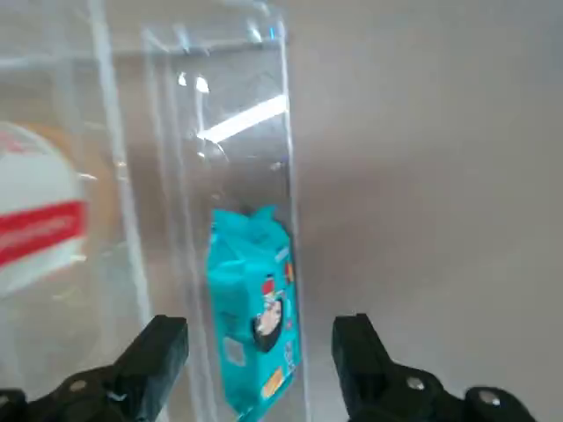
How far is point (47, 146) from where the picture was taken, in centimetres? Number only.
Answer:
12
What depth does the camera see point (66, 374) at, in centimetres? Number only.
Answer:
25
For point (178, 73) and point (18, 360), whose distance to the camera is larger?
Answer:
point (18, 360)
